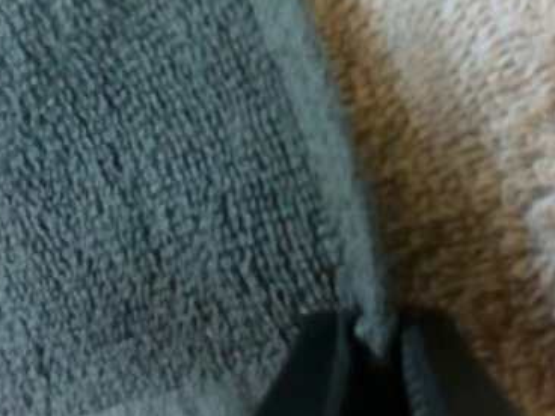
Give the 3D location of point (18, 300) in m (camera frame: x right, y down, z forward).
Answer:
(-0.040, 0.014, 0.147)

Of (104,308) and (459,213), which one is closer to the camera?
(459,213)

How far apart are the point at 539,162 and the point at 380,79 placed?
0.022m

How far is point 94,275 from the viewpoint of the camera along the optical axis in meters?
0.138

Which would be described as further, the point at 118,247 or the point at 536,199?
the point at 118,247

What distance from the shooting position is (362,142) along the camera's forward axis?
0.115 metres

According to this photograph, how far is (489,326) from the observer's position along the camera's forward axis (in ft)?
0.374

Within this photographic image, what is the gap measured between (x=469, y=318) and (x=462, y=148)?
0.022 m

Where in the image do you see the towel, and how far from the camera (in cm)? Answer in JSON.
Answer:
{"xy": [88, 95], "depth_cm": 13.2}

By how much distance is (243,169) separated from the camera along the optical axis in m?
0.123

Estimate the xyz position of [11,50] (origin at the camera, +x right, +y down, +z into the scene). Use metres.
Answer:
(-0.039, -0.023, 0.136)

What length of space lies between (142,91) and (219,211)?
0.020m

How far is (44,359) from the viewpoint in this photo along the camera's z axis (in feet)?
0.481

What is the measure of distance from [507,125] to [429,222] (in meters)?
0.016

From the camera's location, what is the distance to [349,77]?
0.114 metres

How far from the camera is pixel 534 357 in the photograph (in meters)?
0.113

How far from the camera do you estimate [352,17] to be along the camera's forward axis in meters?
0.112
